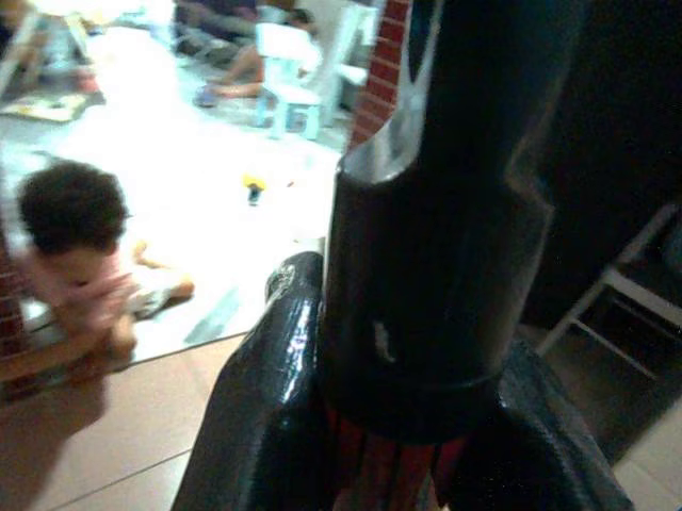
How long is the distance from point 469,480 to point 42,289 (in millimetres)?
982

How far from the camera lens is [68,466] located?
0.790m

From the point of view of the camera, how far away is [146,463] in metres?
0.822

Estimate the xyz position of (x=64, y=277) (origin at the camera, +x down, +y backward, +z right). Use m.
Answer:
(0.032, -0.840, -0.546)

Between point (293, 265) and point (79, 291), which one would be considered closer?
point (293, 265)

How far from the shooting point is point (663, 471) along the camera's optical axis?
0.802 metres

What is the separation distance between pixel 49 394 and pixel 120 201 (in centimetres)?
42.8

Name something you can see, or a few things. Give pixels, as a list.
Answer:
- chair (626,308)

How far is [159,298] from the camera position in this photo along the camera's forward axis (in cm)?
115.7

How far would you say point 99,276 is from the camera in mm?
860

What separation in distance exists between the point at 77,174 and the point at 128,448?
1.765ft

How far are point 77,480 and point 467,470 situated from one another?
0.945m

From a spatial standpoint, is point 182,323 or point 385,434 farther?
point 182,323

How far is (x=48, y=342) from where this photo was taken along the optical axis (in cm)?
95.3

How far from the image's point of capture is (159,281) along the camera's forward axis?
1.170m

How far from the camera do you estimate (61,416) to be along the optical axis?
85.6 centimetres

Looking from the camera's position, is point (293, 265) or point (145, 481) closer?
point (293, 265)

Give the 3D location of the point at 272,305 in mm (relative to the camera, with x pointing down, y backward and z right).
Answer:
(7, -72, -12)
